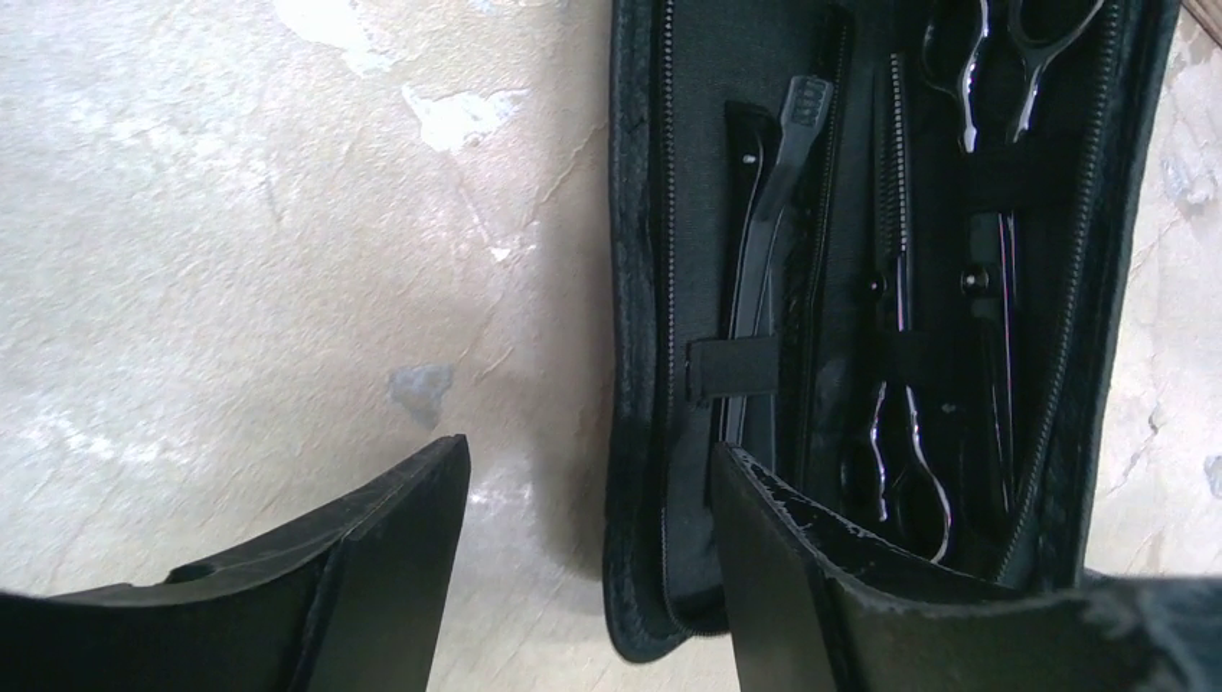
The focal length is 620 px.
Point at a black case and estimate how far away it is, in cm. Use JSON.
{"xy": [706, 54], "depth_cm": 15.9}
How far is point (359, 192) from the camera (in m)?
0.147
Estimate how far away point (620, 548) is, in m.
0.162
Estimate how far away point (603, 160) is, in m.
0.169
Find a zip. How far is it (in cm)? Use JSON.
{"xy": [1084, 215], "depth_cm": 13.0}
